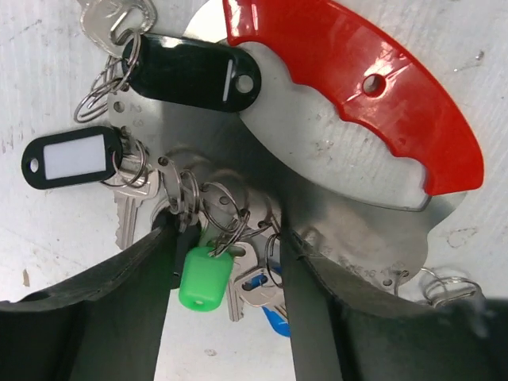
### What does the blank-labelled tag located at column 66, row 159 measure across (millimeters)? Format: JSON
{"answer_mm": 22}

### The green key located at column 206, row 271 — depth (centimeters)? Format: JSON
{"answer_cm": 14.4}

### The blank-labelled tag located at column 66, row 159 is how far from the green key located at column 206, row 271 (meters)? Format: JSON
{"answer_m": 0.075}

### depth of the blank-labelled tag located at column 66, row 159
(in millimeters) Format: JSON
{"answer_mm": 143}

